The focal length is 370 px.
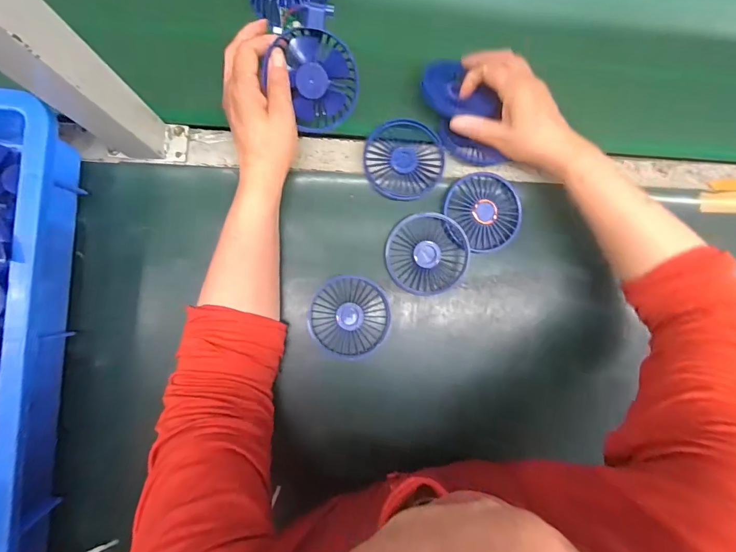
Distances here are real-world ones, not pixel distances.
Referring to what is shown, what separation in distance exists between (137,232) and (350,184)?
9.39 inches

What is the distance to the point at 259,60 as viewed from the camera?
34.4cm

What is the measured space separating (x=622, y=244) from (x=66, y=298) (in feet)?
1.814

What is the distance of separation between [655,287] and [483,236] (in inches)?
6.47

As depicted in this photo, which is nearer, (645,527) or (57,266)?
(645,527)

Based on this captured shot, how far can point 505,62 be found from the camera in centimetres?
38.4

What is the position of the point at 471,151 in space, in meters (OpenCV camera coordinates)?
(0.116, -0.139, 0.412)

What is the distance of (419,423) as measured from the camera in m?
0.447

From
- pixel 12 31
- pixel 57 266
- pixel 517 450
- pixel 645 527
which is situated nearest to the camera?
pixel 645 527

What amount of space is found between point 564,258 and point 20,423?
0.567 metres

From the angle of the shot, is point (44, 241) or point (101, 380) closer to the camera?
point (44, 241)

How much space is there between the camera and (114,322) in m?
0.398

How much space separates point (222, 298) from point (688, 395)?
364 millimetres

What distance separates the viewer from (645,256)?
13.49 inches

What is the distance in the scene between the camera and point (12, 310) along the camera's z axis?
306 millimetres

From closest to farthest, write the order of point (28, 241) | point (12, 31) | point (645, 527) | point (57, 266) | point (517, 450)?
point (645, 527) → point (12, 31) → point (28, 241) → point (57, 266) → point (517, 450)

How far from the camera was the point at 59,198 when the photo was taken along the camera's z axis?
347 millimetres

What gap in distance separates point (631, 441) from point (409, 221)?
0.264m

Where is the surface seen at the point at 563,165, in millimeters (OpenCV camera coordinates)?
(194, -109, 364)

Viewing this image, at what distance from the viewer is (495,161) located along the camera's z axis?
0.410m

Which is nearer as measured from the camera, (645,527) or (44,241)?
(645,527)

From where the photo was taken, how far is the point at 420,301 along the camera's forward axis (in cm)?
41.5

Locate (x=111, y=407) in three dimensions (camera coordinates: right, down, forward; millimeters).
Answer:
(-268, 137, 390)
